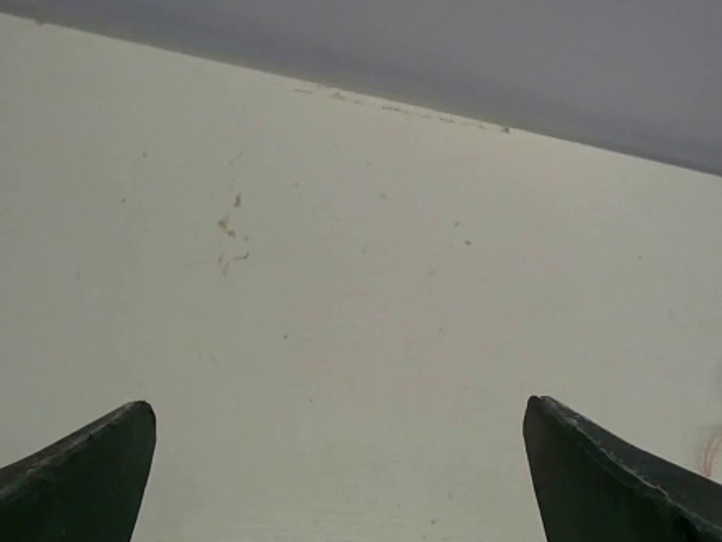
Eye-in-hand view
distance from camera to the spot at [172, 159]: 64 centimeters
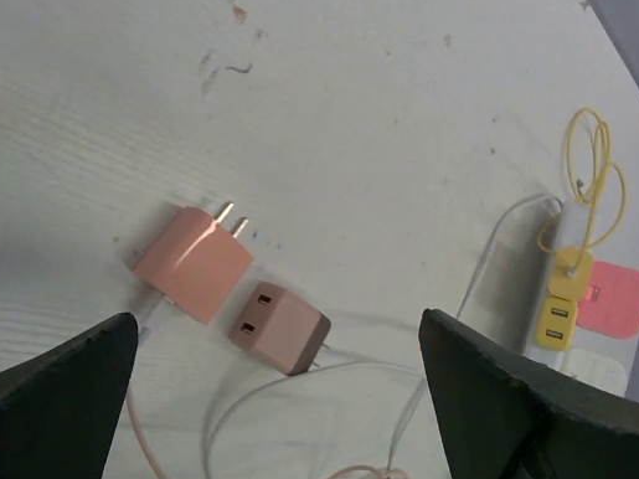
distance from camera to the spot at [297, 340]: 27 centimeters
